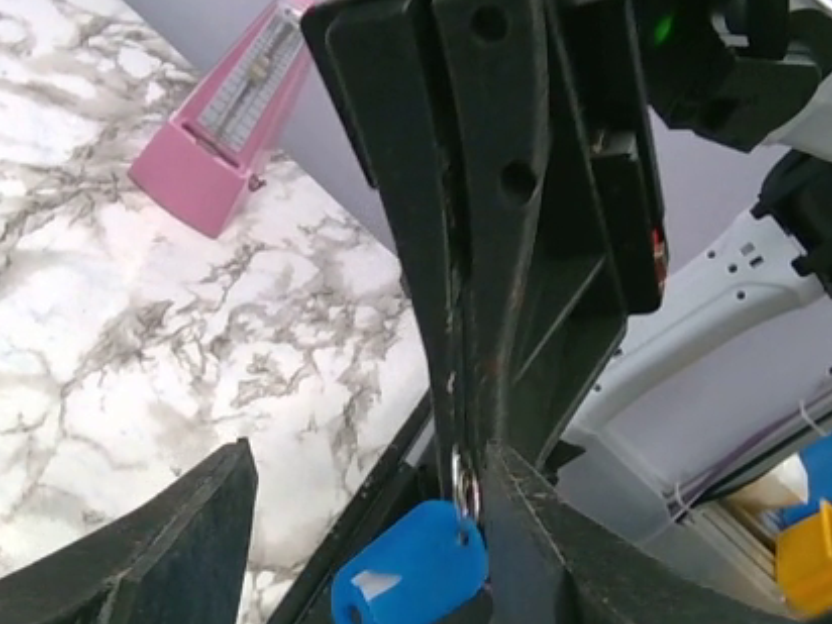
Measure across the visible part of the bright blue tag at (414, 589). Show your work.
True size ≈ 2.1 cm
Edge pixels: (377, 537), (437, 621)
Size in the image = √((437 − 377)² + (621 − 537)²) = 103 px
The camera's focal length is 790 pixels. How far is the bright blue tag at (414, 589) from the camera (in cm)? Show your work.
Depth = focal length × true size / size in the image = 790 × 2.1 / 103 = 16.1 cm
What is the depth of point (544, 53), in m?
0.163
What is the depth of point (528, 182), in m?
0.172
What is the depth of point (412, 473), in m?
0.673
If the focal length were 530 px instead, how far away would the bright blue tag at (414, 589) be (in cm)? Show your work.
Depth = focal length × true size / size in the image = 530 × 2.1 / 103 = 10.8 cm
